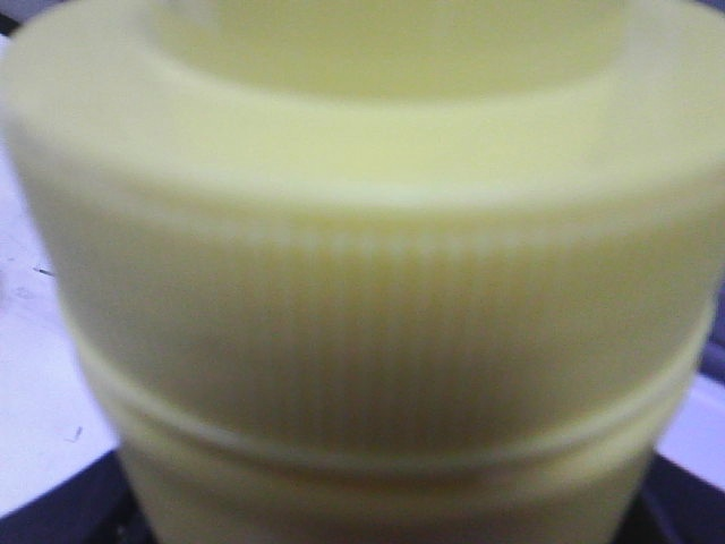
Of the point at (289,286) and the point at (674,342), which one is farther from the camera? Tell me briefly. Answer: The point at (674,342), I'd say.
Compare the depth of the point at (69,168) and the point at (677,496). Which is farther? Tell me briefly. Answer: Probably the point at (69,168).
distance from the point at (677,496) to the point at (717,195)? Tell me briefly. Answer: I'd say 22.7 cm.
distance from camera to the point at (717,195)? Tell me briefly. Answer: 25.3 cm or so.
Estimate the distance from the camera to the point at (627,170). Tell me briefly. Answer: About 25.2 cm.
